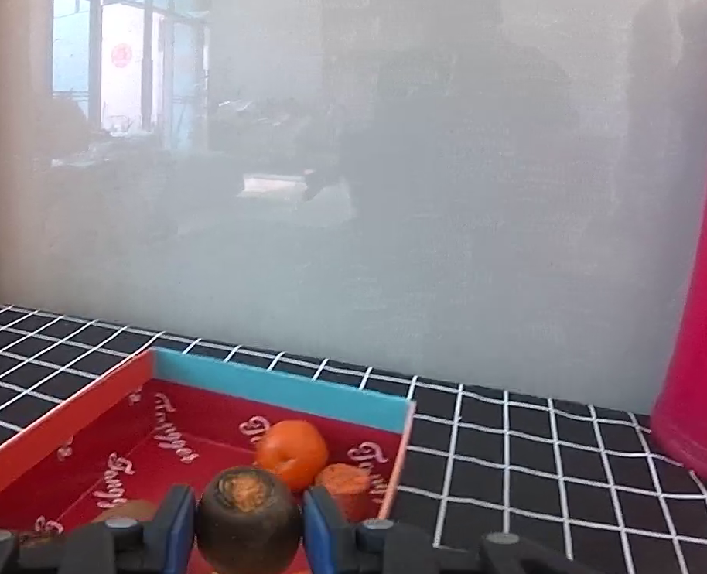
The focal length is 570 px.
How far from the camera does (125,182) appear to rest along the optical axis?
21.54 inches

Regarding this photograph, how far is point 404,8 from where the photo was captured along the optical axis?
0.456 m

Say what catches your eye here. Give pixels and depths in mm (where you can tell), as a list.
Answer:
- tangerine (292,453): 299 mm
- red cardboard tray (16,457): 226 mm
- carrot stub (345,486)

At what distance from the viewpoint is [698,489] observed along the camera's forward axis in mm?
347

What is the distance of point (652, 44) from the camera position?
0.415 meters

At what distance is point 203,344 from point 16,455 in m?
0.282

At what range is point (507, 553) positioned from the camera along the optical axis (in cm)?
8.3

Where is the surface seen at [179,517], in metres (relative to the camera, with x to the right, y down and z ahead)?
(-0.032, 0.043, 0.097)

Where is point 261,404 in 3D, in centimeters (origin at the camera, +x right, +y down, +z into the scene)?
(-5.5, 7.1, 33.8)

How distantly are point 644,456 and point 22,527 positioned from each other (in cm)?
41.9

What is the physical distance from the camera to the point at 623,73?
0.427 m

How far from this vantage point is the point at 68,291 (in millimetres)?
593

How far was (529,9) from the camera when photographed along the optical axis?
433mm

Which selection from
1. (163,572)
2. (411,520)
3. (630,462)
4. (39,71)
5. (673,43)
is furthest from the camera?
(39,71)

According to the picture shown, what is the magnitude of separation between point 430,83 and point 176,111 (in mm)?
238

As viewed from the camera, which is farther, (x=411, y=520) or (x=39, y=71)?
(x=39, y=71)

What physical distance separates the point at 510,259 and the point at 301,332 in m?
0.206

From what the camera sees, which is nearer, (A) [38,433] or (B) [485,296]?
(A) [38,433]
